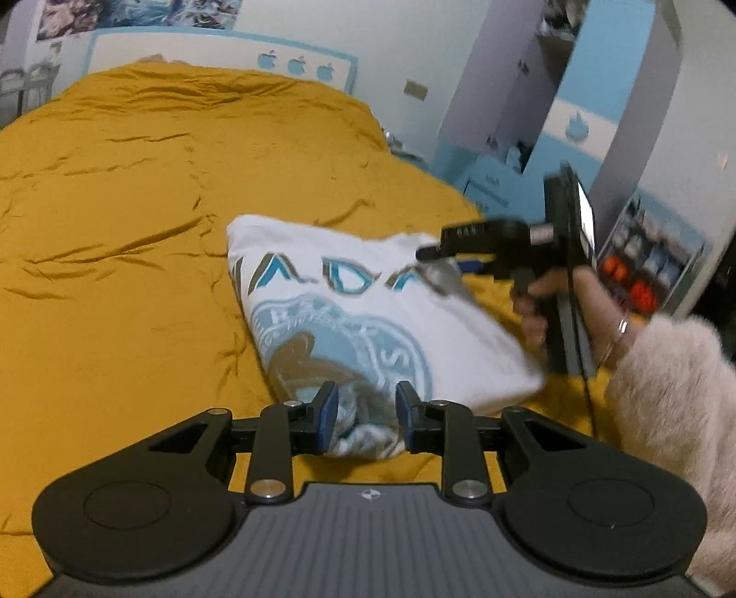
the point at <609, 73> z distance from camera (inches): 43.9
the point at <609, 73> distance from the point at <221, 77> (inches): 73.4
range to the point at <221, 77> (inches): 46.0
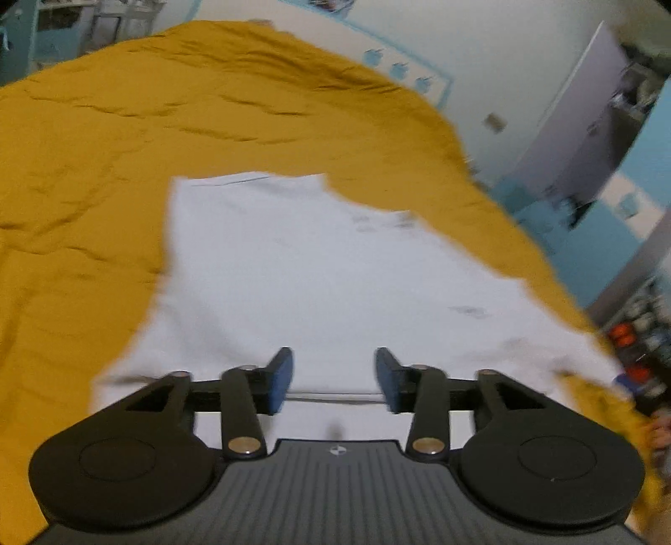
the point at <379, 112> z distance from camera (inches): 49.6
the point at <132, 48> distance from the point at <161, 293> (inches): 40.7
range to the point at <314, 384> (inches): 8.1
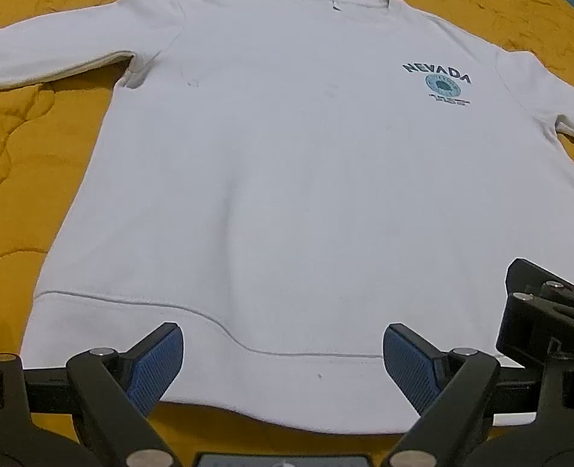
the point at <563, 257> z distance from camera (inches): 14.6
the point at <563, 257> distance from the point at <395, 242> (inches): 7.1
range to the point at <305, 23> (inches): 21.1
